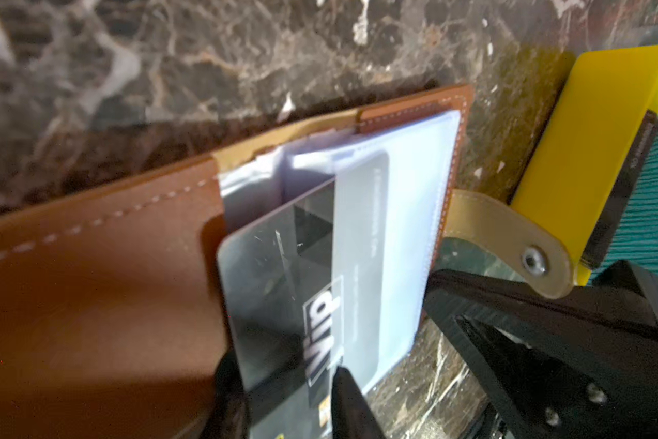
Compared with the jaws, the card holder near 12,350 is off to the left.
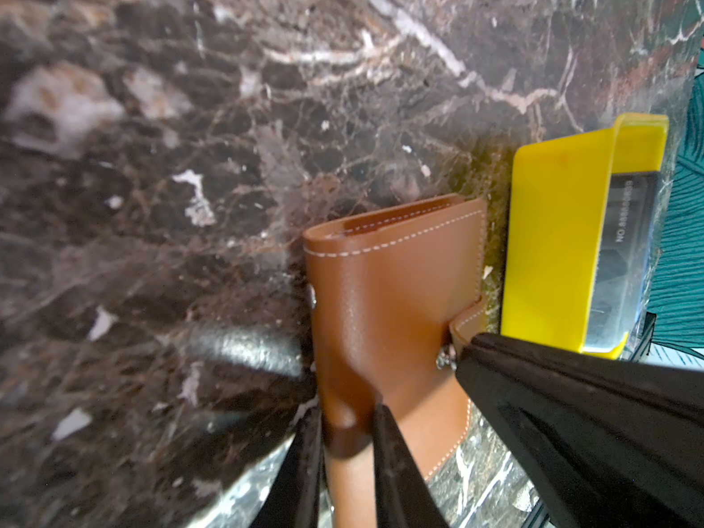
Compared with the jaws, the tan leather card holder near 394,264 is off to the right.
